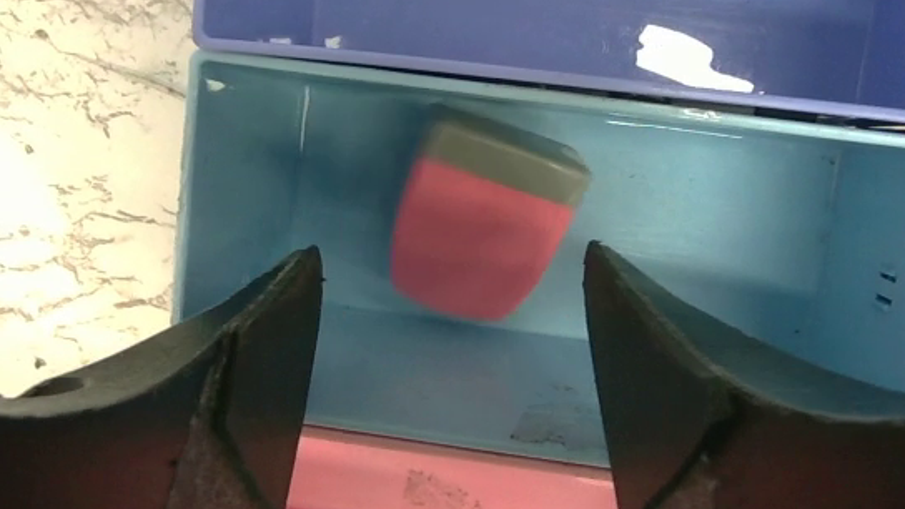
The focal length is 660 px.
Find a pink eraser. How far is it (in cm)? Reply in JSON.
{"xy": [494, 190], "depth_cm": 17.0}
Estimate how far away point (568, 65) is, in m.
0.19
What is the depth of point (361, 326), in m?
0.19
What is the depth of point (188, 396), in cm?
7.7
